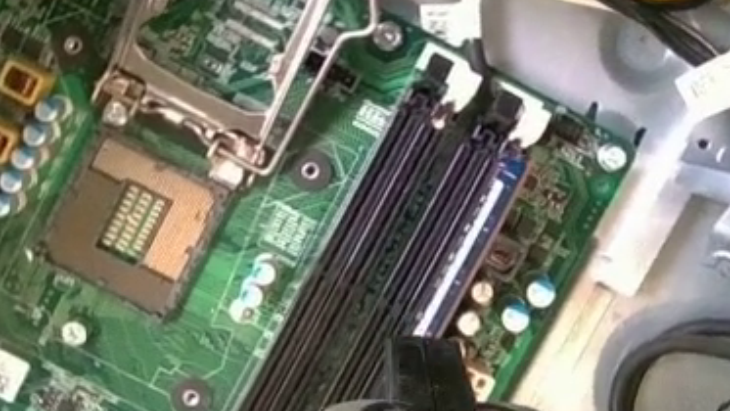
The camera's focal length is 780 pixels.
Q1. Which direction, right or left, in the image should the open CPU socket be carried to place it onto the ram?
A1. Right.

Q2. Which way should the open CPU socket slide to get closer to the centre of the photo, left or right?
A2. Right.

